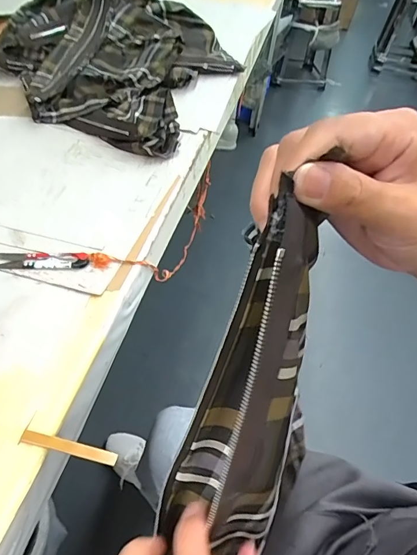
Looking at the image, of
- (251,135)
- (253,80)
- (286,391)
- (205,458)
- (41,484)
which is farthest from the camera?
(251,135)

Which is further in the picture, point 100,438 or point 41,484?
point 100,438

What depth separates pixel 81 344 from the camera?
0.403 m

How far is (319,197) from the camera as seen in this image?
17.7 centimetres

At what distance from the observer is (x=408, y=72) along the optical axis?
245.1 centimetres

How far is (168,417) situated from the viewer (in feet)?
2.094

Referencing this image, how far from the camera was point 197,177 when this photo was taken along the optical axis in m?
0.662

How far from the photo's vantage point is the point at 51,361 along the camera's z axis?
15.27 inches

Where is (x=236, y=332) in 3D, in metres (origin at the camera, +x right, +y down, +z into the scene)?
(0.013, 0.026, 0.203)

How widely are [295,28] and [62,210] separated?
2.029 metres

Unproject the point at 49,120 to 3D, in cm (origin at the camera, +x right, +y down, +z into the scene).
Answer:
(-24.9, -24.6, 66.7)

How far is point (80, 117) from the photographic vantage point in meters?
0.653

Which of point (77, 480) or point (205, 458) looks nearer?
point (205, 458)

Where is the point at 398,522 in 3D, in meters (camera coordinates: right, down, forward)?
(0.174, 0.224, 0.389)

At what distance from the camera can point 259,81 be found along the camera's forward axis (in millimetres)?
1726

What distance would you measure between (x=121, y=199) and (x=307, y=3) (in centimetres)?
206.9

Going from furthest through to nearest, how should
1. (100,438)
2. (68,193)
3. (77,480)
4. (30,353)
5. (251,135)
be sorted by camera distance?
(251,135) > (100,438) > (77,480) > (68,193) > (30,353)

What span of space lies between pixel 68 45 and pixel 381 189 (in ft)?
2.418

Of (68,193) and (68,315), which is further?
(68,193)

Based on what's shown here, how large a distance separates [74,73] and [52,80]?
37 millimetres

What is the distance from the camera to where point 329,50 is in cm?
226.2

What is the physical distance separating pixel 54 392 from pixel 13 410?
0.114ft
